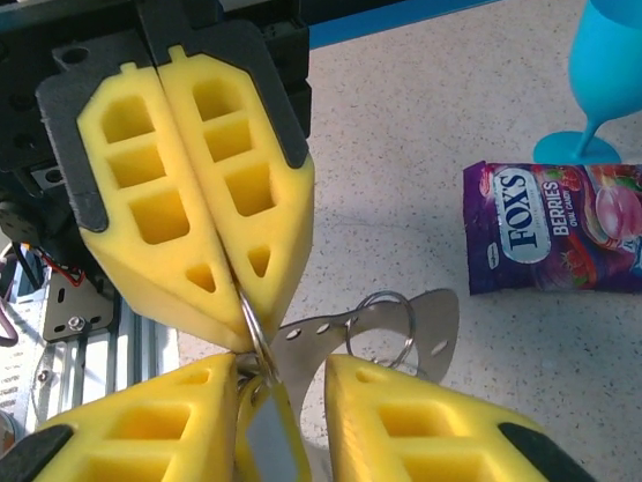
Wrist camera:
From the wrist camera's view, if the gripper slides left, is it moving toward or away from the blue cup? away from
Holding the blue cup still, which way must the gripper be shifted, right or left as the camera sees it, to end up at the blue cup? right
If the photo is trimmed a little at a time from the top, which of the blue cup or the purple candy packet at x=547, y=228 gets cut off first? the blue cup
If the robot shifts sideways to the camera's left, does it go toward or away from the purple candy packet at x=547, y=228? away from
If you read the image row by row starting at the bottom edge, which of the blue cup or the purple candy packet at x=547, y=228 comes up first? the purple candy packet
